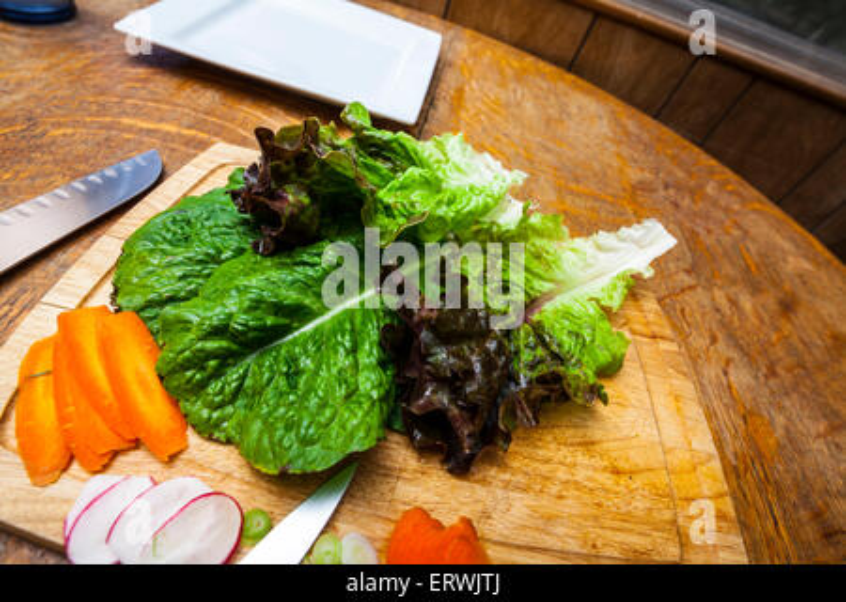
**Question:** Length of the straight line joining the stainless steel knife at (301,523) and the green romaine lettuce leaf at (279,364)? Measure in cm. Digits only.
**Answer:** 7.9

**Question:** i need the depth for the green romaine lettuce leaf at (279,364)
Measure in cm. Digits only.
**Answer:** 27.3

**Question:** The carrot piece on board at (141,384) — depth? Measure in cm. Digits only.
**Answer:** 25.9

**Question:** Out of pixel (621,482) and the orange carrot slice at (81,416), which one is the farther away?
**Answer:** pixel (621,482)

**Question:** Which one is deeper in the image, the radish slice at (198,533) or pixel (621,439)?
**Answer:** pixel (621,439)

